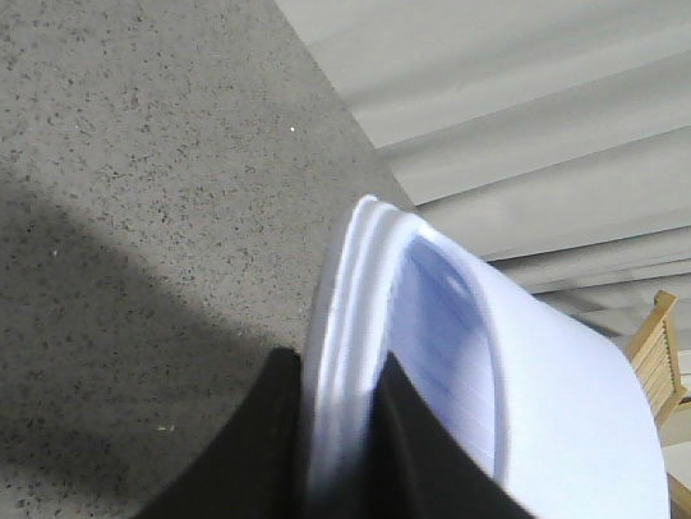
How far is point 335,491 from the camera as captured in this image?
3.64 inches

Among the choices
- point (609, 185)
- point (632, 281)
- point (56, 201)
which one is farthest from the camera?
point (632, 281)

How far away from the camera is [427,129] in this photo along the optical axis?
2.193 feet

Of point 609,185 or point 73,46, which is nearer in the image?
point 73,46

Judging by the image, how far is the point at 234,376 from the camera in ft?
1.256

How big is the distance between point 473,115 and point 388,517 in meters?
0.602

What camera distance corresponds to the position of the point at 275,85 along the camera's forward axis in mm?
498

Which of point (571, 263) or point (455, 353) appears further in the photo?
point (571, 263)

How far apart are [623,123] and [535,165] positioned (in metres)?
0.102

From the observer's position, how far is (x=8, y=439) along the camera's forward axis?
24.3cm

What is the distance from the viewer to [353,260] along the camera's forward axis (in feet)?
0.371

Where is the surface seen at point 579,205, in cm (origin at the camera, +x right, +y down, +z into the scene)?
(29.6, -6.9, 80.4)

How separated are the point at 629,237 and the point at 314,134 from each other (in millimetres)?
514

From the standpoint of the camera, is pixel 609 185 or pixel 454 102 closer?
pixel 454 102

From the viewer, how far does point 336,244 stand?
11.7 centimetres

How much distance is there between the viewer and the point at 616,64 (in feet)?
1.916

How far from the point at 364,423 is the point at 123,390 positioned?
0.231m

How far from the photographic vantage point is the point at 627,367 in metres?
0.176

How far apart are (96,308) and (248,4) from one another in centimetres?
29.4

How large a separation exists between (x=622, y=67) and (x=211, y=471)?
2.015 feet

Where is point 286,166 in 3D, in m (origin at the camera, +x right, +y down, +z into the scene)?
(-0.047, -0.073, 0.493)

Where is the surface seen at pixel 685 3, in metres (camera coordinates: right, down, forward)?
(0.292, -0.220, 0.539)

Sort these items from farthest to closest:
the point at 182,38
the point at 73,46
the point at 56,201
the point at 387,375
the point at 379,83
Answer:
the point at 379,83 > the point at 182,38 > the point at 73,46 > the point at 56,201 > the point at 387,375
